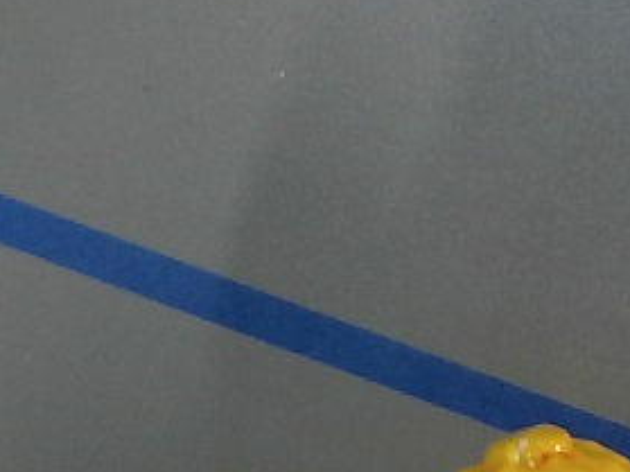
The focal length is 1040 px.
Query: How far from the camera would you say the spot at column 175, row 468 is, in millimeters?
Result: Approximately 227 millimeters.
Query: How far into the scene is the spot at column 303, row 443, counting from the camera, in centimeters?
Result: 22.3 centimeters or so.
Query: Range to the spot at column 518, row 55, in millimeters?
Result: Approximately 215 millimeters.
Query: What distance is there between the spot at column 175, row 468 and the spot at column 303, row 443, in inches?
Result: I get 1.1 inches.
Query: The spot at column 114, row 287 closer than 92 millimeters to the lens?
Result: nope
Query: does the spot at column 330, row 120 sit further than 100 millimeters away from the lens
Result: yep
